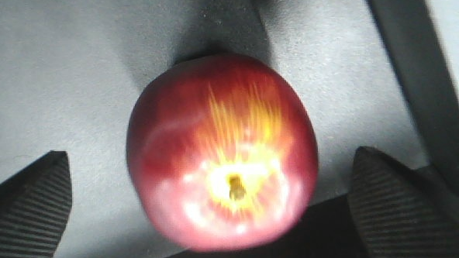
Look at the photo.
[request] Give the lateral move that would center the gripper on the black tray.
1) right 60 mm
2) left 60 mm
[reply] 2) left 60 mm
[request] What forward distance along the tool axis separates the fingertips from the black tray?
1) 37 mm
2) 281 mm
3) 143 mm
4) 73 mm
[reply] 4) 73 mm
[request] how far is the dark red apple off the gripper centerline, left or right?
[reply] right 4 mm
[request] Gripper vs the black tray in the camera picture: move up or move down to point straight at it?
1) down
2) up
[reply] 2) up
